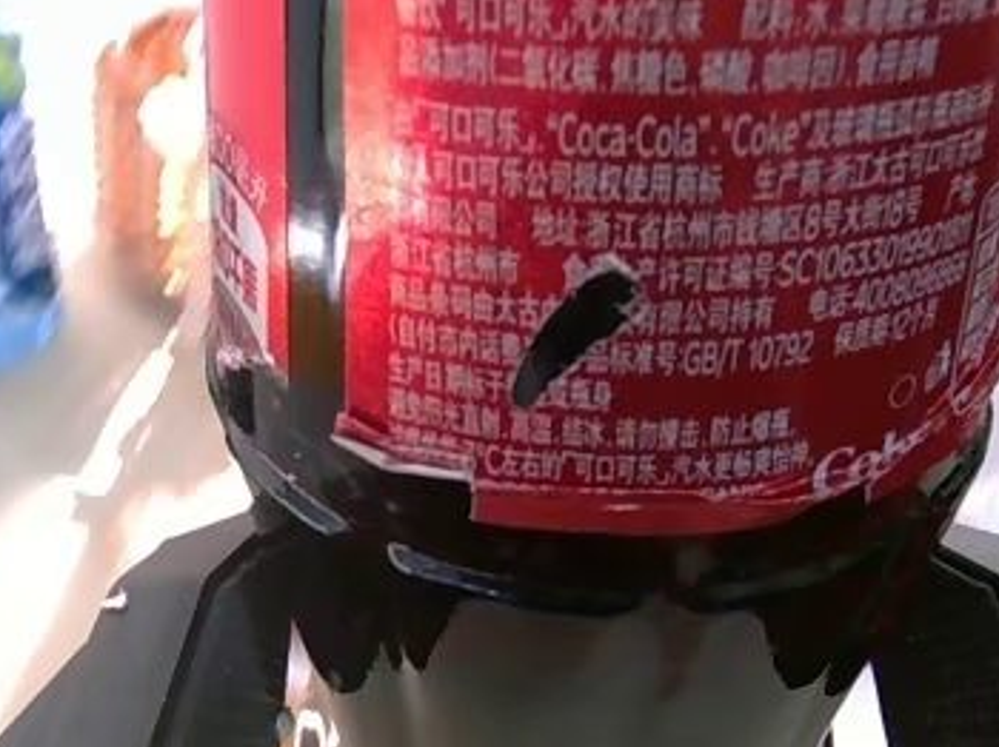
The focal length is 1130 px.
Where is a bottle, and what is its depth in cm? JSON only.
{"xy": [632, 81], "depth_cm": 5.4}
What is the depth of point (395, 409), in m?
0.064
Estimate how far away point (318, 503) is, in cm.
7.1
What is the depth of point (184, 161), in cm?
47.4
